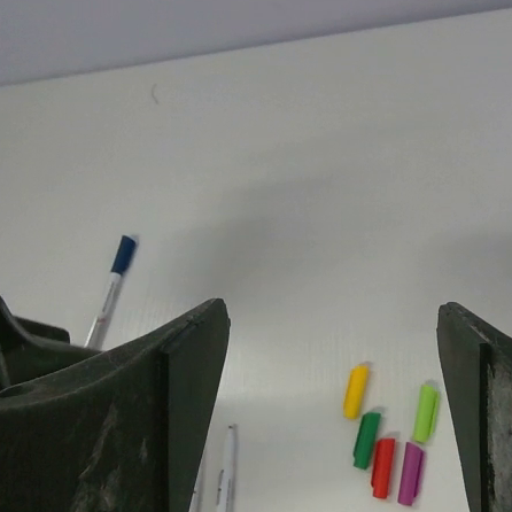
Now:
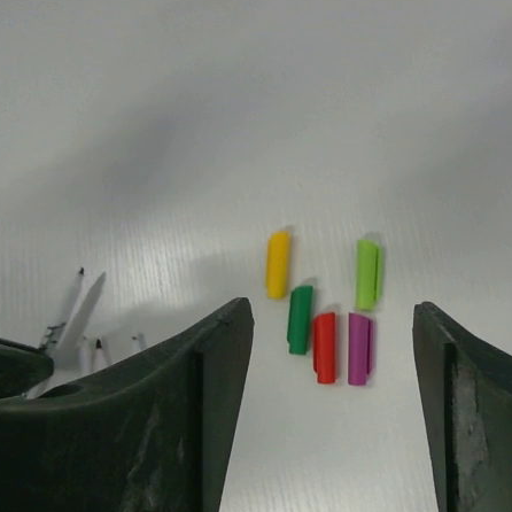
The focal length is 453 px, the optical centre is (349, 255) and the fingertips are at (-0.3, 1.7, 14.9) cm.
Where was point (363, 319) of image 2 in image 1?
[417, 449]
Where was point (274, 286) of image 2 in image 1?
[350, 408]
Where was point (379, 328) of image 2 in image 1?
[428, 459]
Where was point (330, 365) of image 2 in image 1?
[385, 482]
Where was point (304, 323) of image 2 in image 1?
[369, 442]
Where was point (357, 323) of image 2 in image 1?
[412, 451]
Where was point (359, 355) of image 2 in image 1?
[410, 478]
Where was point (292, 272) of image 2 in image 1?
[365, 399]
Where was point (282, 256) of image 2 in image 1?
[360, 385]
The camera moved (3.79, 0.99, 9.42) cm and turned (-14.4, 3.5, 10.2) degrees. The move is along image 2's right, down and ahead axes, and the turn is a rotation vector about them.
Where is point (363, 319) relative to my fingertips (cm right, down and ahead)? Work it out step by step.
In image 1: (417, 449)
Lens distortion: small
Corrected for the turn = (417, 449) rotated by (14.4, -3.5, -10.2) degrees = (406, 313)
Shift in x = 406 - 363 = 43 px
Pixels from centre = 406 - 349 = 57 px
Depth = (focal length * move right - pixels from centre * move ahead) / shift = (453 * 3.79 - 57 * 9.42) / 43 = (1716.87 - 536.94) / 43 = 1179.93 / 43 = 27.4 cm
Right of the camera = (x - centre x) * depth / focal length = (363 - 349) * 27.4 / 453 = 0.8 cm
Down from the camera = (y - centre y) * depth / focal length = (319 - 255) * 27.4 / 453 = 3.9 cm
Offset = (right, down, depth) - fingertips = (0.8, 3.9, 27.4) - (-0.3, 1.7, 14.9) = (1.1, 2.2, 12.5) cm
Between the fingers? no
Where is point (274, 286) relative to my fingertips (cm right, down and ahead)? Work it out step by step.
In image 1: (350, 408)
Lens distortion: small
Corrected for the turn = (350, 408) rotated by (14.4, -3.5, -10.2) degrees = (339, 289)
Shift in x = 339 - 274 = 65 px
Pixels from centre = 339 - 349 = -10 px
Depth = (focal length * move right - pixels from centre * move ahead) / shift = (453 * 3.79 - (-10) * 9.42) / 65 = (1716.87 - (-94.2)) / 65 = 1811.07 / 65 = 27.9 cm
Right of the camera = (x - centre x) * depth / focal length = (274 - 349) * 27.9 / 453 = -4.6 cm
Down from the camera = (y - centre y) * depth / focal length = (286 - 255) * 27.9 / 453 = 1.9 cm
Offset = (right, down, depth) - fingertips = (-4.6, 1.9, 27.9) - (-0.3, 1.7, 14.9) = (-4.3, 0.2, 13.0) cm
Between the fingers? no
